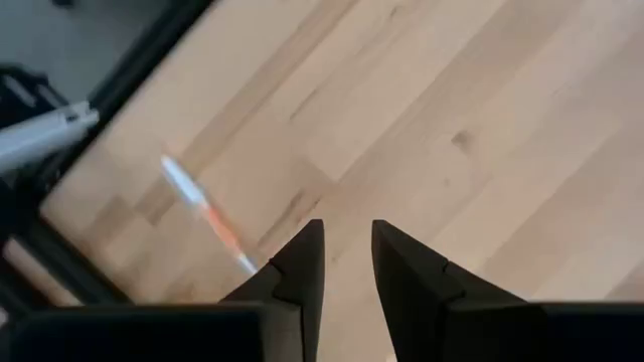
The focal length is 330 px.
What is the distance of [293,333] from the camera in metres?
0.05

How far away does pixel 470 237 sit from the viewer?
28.4 centimetres

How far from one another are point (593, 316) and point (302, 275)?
0.05 meters

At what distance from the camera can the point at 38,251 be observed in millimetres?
291

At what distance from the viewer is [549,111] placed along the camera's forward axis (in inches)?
10.86

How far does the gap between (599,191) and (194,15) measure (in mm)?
384

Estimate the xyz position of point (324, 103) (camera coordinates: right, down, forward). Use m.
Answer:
(0.004, -0.067, 0.287)

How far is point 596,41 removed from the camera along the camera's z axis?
0.891 ft

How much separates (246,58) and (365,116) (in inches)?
4.66

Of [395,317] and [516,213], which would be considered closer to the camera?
[395,317]

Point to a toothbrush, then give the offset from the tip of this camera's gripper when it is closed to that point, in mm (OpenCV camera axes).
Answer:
(225, 233), offset (-96, 31, 187)

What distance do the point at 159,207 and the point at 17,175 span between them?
5.14 inches

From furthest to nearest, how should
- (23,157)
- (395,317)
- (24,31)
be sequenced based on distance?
(24,31) → (23,157) → (395,317)

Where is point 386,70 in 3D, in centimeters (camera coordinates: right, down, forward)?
(5.8, -9.4, 28.3)

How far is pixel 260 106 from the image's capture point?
0.955 feet

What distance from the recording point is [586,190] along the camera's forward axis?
0.907 ft

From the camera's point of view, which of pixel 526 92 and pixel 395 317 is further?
pixel 526 92

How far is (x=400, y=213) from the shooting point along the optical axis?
28.7 centimetres
